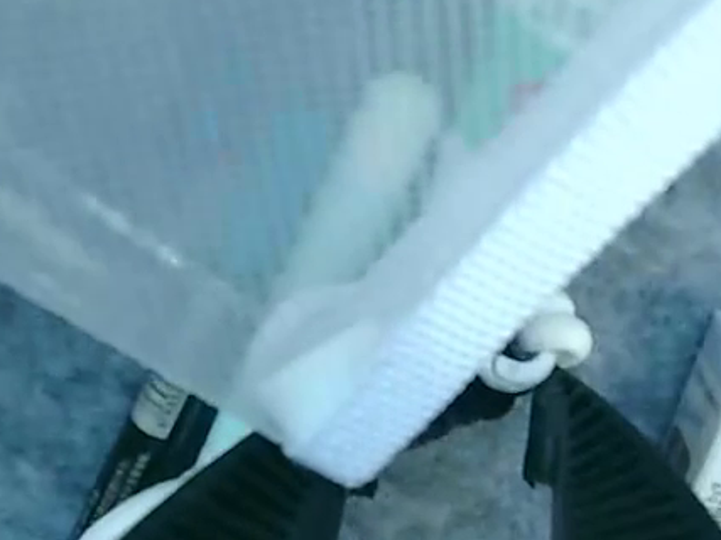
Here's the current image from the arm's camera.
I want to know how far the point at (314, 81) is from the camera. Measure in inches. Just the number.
4.1
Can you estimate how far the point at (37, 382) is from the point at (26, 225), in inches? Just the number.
1.1
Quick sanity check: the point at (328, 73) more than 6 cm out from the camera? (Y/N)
Y
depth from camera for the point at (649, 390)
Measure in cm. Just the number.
13.2
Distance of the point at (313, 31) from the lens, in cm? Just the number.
10.0
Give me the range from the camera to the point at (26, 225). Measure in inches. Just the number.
4.4
